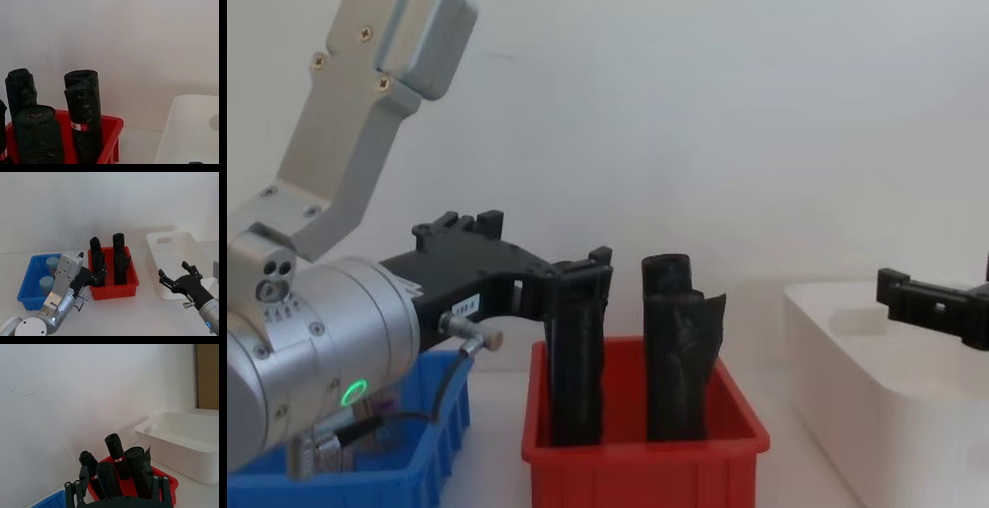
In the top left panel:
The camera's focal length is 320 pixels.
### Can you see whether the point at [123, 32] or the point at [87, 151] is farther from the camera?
the point at [123, 32]

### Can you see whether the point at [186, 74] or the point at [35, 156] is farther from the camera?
the point at [186, 74]

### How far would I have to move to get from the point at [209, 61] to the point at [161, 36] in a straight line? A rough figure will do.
about 9 cm

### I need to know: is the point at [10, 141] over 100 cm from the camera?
nope

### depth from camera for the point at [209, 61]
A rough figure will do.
about 53 cm

